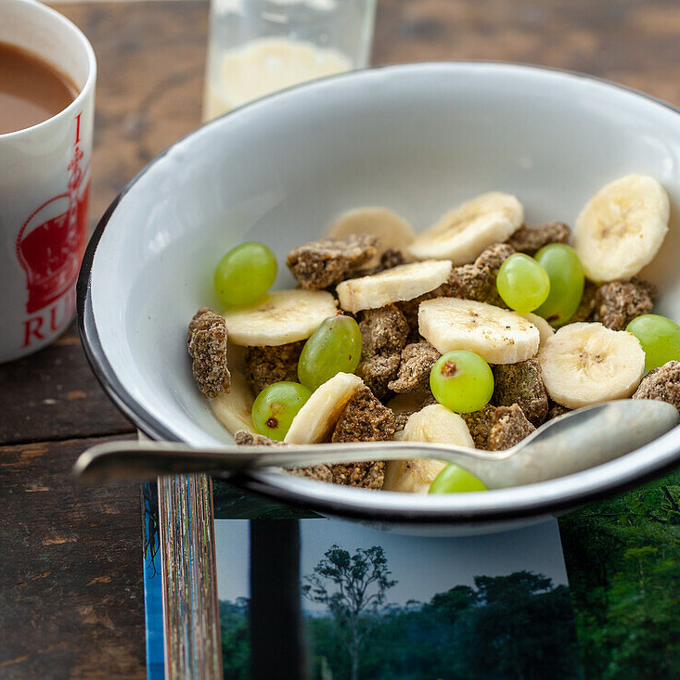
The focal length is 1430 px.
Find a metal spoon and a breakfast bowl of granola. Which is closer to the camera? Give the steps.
Metal spoon: pixel (493, 468), depth ≈ 30.4 cm
Breakfast bowl of granola: pixel (444, 282), depth ≈ 35.8 cm
Compare the depths: 30.4 < 35.8
Closer: metal spoon
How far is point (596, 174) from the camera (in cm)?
38.9
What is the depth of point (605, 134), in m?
0.38
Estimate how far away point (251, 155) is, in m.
0.37
